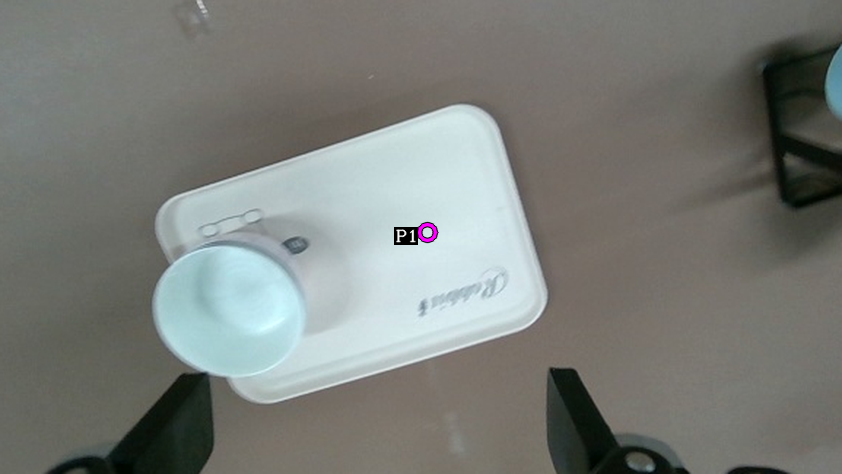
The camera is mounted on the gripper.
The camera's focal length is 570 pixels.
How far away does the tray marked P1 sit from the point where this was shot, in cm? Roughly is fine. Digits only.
50

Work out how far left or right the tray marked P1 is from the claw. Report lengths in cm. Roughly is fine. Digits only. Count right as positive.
+2

